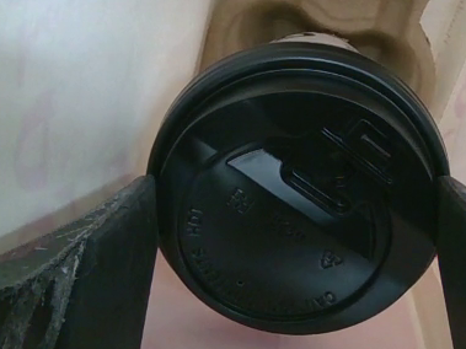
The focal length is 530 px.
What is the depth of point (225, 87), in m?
0.13
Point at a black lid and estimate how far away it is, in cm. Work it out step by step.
Location: (296, 165)
Opposite edges: (148, 166), (435, 209)
Size in the image = √((435 - 148)² + (209 - 166)²) = 290 px
Real size ≈ 7.3 cm
Depth = focal length · real size / size in the image = 530 · 7.3 / 290 = 13.3 cm
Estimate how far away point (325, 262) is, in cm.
13.6
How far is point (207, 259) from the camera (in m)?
0.14
